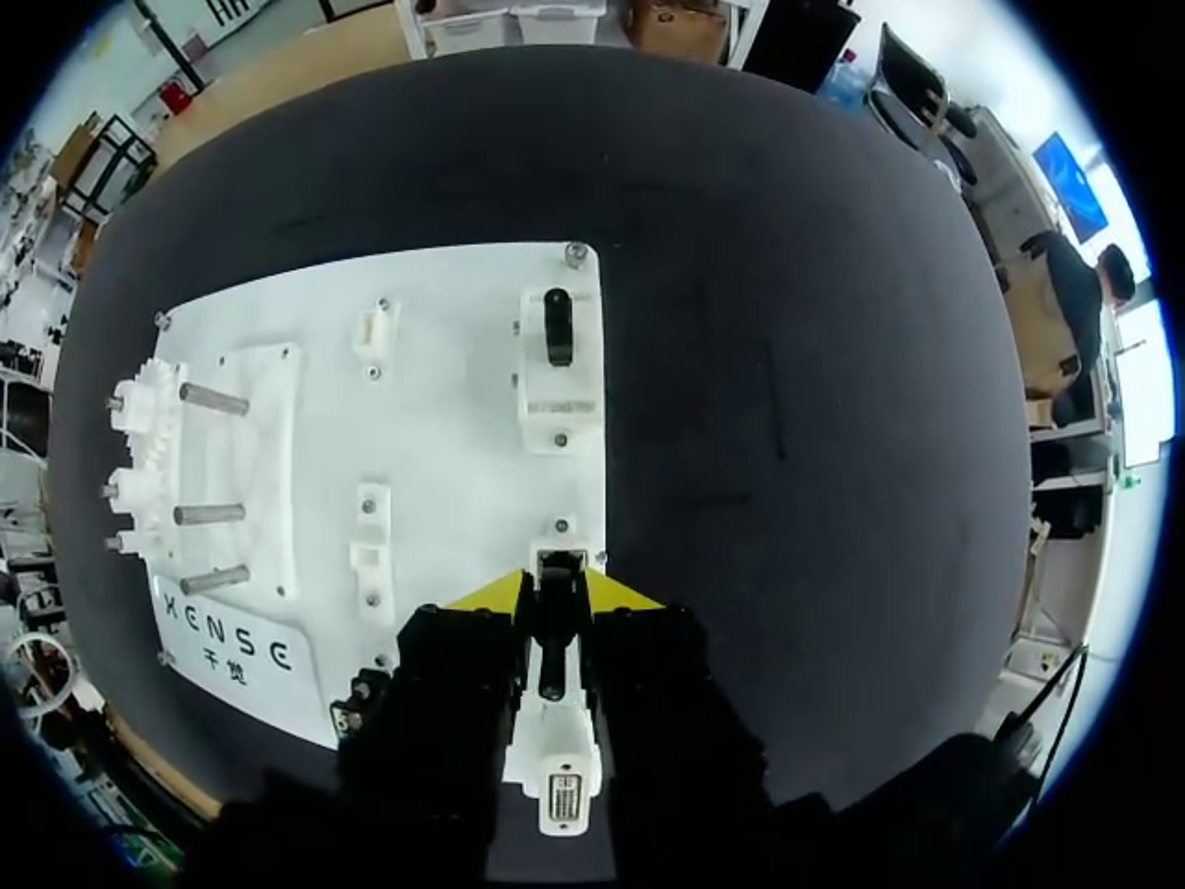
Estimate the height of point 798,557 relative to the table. ~0.0cm
